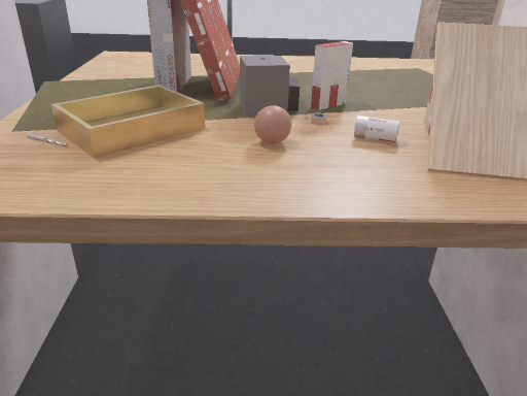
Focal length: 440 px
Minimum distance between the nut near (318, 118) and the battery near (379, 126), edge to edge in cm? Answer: 4.5
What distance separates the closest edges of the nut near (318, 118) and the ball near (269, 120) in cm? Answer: 6.6
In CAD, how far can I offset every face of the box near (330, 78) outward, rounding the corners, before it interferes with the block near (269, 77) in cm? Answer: 4.2
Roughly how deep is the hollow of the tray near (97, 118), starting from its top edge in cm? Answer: 2.7
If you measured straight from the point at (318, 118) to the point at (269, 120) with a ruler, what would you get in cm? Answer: 10.7
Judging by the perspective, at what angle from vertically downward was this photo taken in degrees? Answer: 61
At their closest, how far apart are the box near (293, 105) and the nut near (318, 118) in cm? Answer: 4.2
